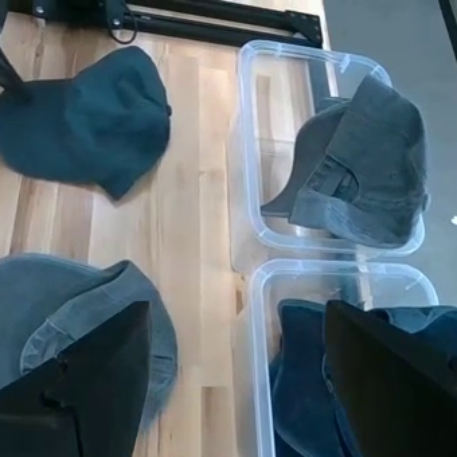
(1) If the image were rotated by four quarter turns, would the grey hat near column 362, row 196 sit on the right or left?
Solution: Right.
(2) In the camera image, with column numbers increasing leftward, does the grey hat have a smaller or larger column number than the gripper?
Solution: Smaller.
